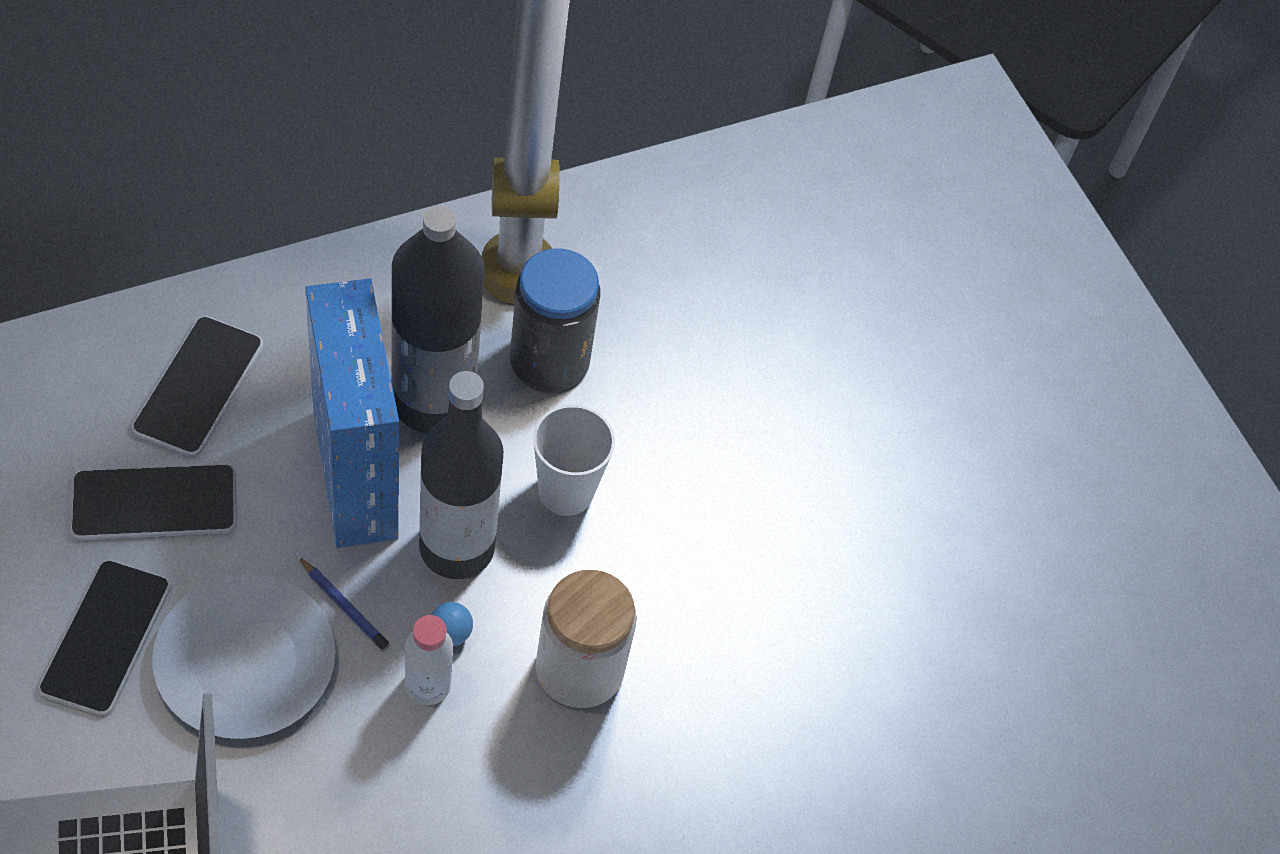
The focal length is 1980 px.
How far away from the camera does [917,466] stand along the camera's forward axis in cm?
209.1

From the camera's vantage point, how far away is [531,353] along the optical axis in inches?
80.01

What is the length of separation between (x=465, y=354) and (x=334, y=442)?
0.661 ft

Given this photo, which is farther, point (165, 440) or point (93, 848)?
point (165, 440)

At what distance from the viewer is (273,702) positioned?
6.138 feet

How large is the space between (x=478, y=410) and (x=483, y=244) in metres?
0.472

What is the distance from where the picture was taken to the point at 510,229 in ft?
6.752

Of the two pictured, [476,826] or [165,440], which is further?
[165,440]

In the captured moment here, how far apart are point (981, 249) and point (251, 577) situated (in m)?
0.905

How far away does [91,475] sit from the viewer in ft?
6.470

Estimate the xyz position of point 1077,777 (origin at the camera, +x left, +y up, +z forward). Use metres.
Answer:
(-0.426, -0.342, 1.925)

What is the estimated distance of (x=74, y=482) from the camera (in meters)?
1.966

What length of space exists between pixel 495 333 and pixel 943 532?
0.520m

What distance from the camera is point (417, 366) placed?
1944 mm

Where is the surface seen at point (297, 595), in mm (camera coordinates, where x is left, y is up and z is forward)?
(333, -164, 1918)

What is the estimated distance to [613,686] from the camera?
1.887 metres

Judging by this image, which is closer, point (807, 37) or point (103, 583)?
point (103, 583)
